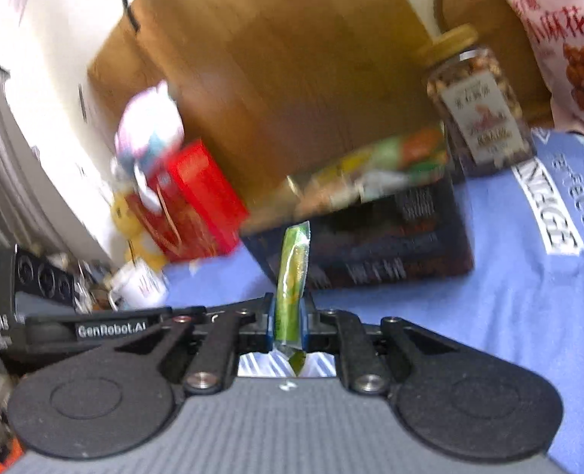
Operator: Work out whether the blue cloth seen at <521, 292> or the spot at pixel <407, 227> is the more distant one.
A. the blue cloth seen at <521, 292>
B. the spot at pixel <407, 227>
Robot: B.
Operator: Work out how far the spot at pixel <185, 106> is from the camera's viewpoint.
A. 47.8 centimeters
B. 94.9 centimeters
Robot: A.
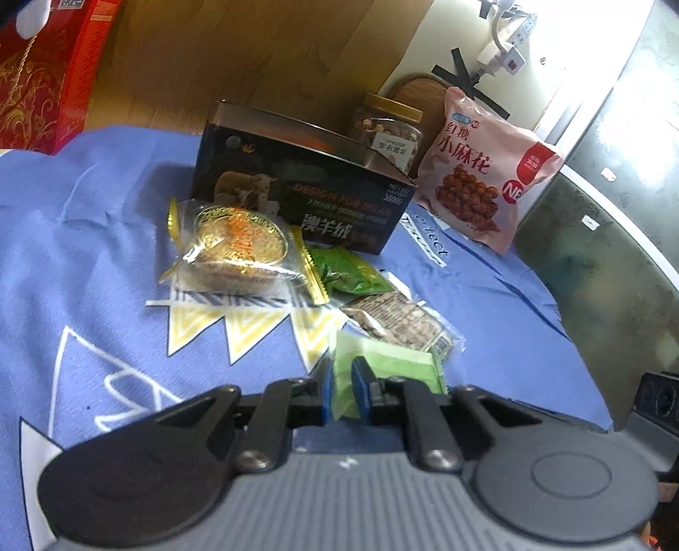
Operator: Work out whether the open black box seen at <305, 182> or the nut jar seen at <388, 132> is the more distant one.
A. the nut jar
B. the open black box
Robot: A.
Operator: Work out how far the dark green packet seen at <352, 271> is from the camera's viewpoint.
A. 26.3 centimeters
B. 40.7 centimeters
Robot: A.
